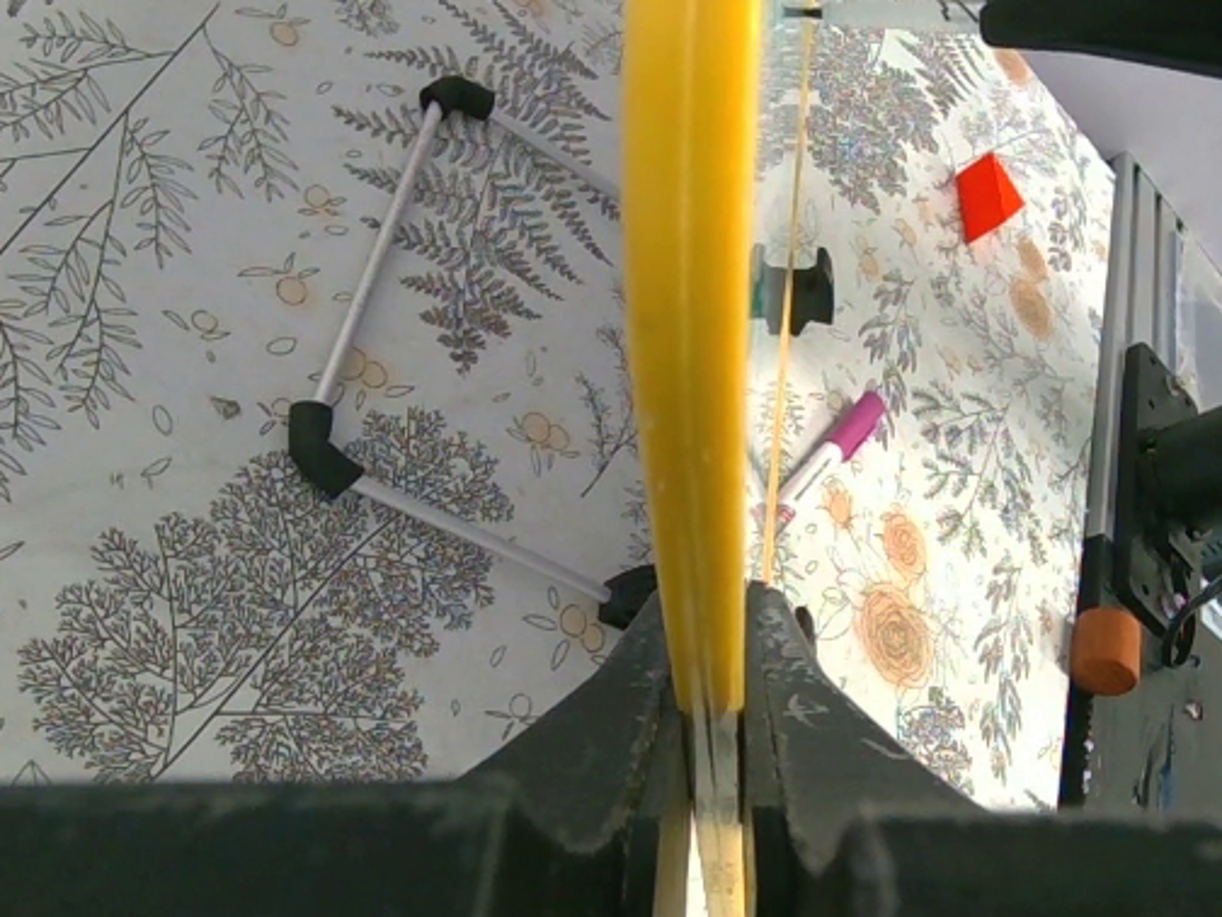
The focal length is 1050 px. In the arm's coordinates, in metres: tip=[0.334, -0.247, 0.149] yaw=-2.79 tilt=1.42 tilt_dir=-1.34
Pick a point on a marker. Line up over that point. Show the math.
Marker: at (854, 428)
Going straight down, the gripper lands at: (340, 785)
Gap right in the image ~ 0.176 m
Gap up in the image ~ 0.164 m
Image right, in the arm's axes = (cos(yaw), sin(yaw)) = (cos(-2.79), sin(-2.79)) = (-0.939, -0.344)
Image up, in the arm's axes = (-sin(yaw), cos(yaw)) = (0.344, -0.939)
Move = gap right * image right + gap up * image up = 0.176 * (-0.939, -0.344) + 0.164 * (0.344, -0.939) = (-0.109, -0.215) m
Goal = tip + move = (0.334, -0.247) + (-0.109, -0.215) = (0.225, -0.462) m
Length of the move = sqrt((-0.109)**2 + (-0.215)**2) = 0.241 m
Already lined up (within 0.02 m)? 0.241 >= 0.02, so no
